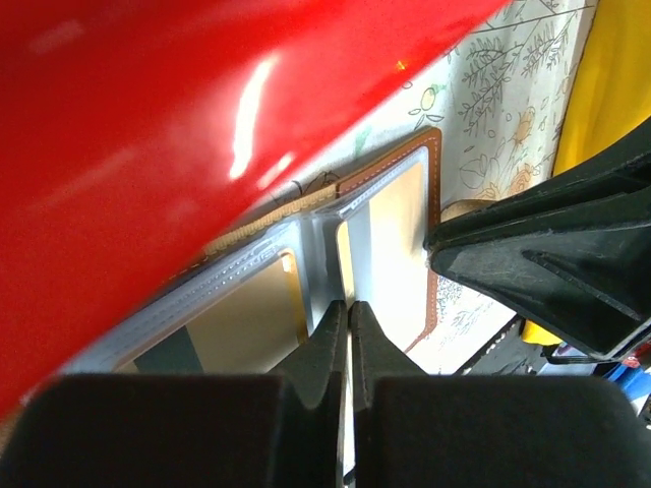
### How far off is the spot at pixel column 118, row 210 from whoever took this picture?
Close to 9.7 cm.

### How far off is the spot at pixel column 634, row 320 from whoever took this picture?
Close to 15.0 cm.

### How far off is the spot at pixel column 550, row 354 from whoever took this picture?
Close to 39.1 cm.

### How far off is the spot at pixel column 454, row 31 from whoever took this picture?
Close to 15.1 cm.

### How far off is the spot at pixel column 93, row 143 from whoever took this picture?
Close to 8.9 cm.

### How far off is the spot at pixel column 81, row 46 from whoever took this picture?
Close to 8.3 cm.

